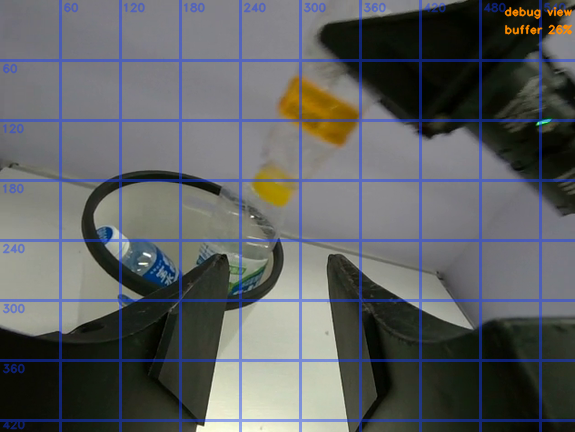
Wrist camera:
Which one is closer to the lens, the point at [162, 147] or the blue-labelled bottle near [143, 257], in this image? the blue-labelled bottle near [143, 257]
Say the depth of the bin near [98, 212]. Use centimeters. 32.6 cm
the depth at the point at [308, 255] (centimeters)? 86.1 cm
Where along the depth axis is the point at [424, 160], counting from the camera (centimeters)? 87.0 cm
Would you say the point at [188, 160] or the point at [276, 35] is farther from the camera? the point at [188, 160]
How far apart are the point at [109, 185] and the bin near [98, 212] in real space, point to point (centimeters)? 3.4 cm
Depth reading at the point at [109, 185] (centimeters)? 34.7 cm
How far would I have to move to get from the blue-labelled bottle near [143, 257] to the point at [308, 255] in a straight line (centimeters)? 54.3 cm
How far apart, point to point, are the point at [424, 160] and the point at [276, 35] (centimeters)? 46.1 cm
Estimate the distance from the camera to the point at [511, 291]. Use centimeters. 91.5 cm
